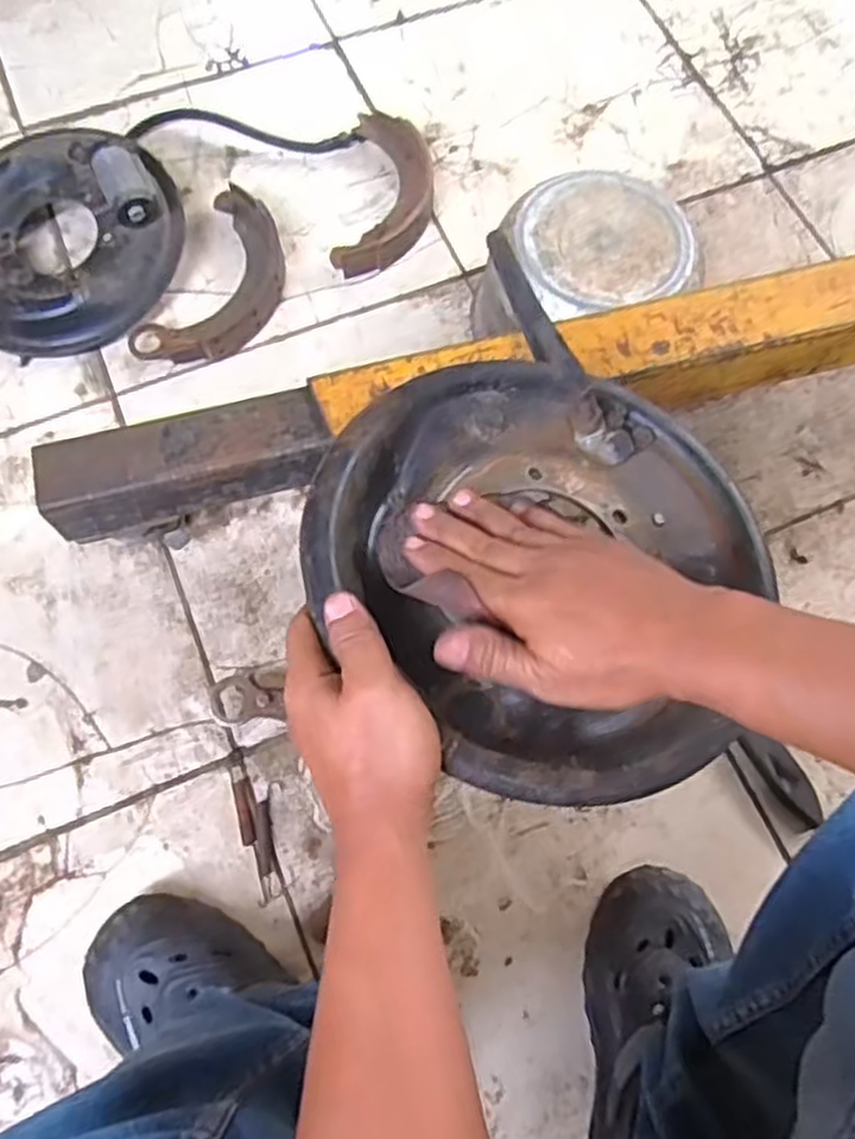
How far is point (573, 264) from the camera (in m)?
0.780
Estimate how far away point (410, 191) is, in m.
0.920
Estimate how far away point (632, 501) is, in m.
0.430
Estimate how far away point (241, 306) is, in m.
0.874
